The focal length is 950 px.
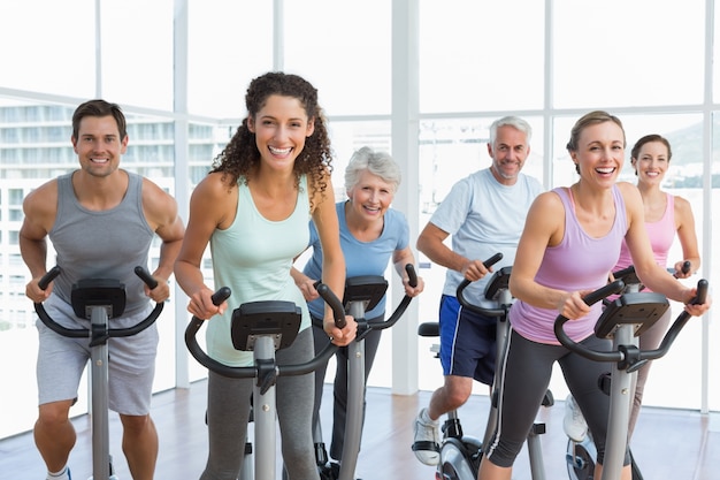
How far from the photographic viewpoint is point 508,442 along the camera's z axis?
3.22m

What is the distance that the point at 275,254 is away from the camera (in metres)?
2.82

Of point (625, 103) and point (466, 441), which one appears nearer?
point (466, 441)

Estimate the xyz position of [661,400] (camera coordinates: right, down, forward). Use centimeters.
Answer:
(199, 106, 624)

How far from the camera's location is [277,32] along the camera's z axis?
22.9 ft

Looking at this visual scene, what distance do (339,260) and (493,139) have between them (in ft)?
4.62

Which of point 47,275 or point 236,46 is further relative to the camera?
point 236,46

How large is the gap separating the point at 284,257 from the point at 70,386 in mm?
1147

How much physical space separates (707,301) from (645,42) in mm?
3773

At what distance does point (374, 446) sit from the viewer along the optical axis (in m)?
5.27

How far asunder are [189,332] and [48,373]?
1314 millimetres

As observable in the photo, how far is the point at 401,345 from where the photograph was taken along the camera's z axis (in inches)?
262

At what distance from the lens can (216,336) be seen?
2865 millimetres

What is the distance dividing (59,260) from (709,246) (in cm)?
421

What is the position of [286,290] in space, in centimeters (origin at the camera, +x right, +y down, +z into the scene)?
(-23, 16, 294)

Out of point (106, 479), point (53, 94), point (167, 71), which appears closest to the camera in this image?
point (106, 479)

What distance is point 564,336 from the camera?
8.97 feet

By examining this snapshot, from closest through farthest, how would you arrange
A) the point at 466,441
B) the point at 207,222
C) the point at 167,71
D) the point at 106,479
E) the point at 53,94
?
the point at 207,222, the point at 106,479, the point at 466,441, the point at 53,94, the point at 167,71

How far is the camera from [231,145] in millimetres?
2855

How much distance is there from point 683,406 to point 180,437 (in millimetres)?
3245

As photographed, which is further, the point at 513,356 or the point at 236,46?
the point at 236,46

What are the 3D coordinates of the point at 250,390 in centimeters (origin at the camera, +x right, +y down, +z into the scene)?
(-33, 45, 284)

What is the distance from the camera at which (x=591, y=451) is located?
13.3ft
